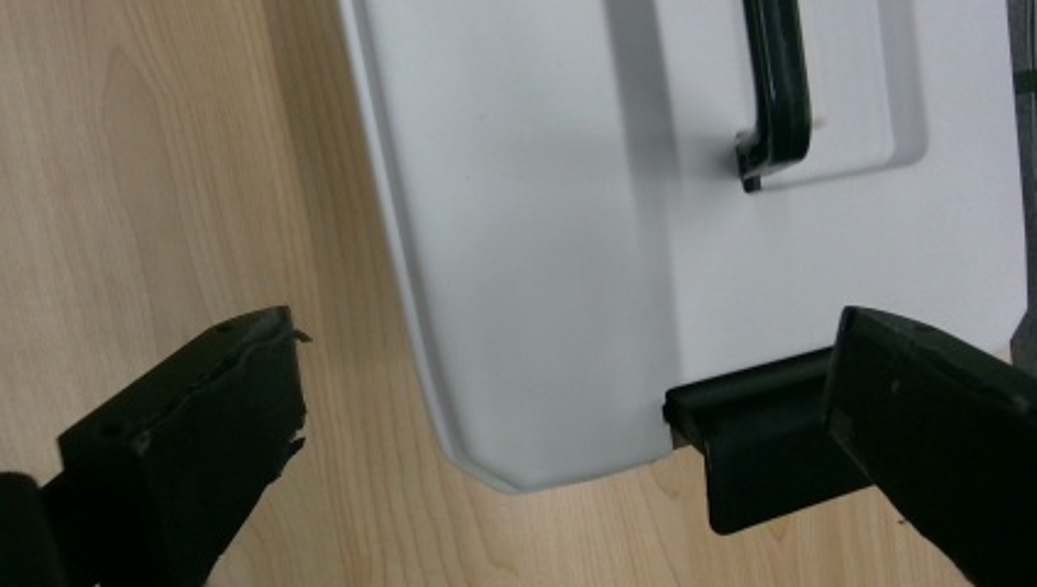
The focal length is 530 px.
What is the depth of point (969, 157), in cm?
14.8
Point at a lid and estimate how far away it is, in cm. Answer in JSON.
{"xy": [551, 184], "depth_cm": 12.0}
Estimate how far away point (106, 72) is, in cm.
22.5
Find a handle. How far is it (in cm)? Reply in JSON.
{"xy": [776, 86], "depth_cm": 10.7}
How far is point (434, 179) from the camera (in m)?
0.12
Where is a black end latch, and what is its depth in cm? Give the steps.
Position in the image: (752, 446)
Edge pixels: (745, 370), (785, 512)
Span in the image = √((785 − 745)² + (512 − 370)²) = 148 px
True span ≈ 3.6 cm
Distance = focal length × true span ÷ span in the image = 530 × 3.6 ÷ 148 = 12.9 cm
